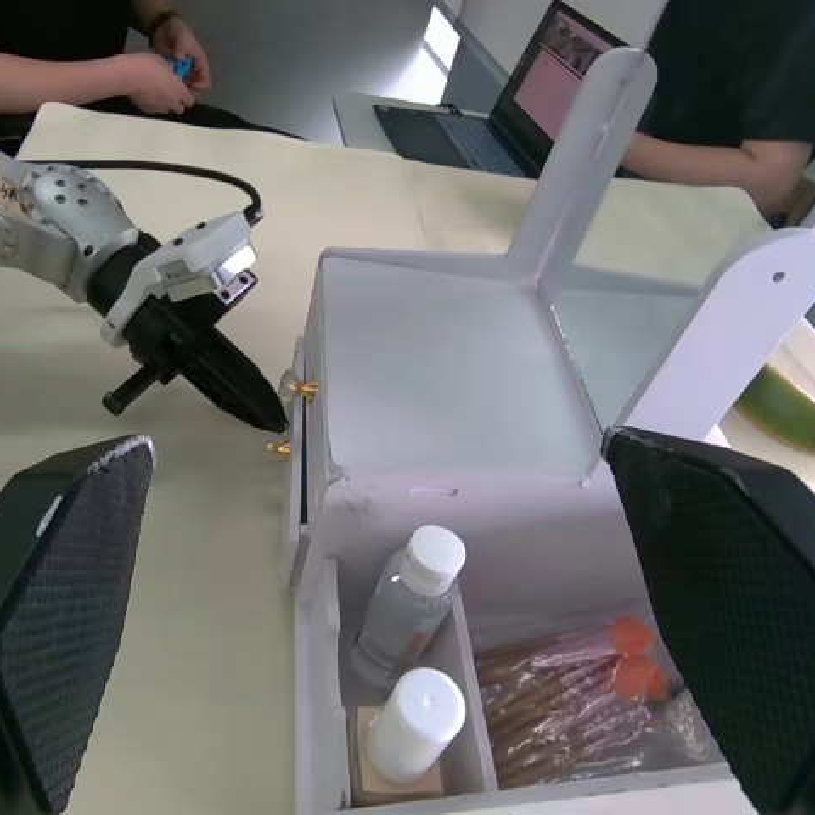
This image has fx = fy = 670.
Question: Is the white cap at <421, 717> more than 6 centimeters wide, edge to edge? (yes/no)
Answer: no

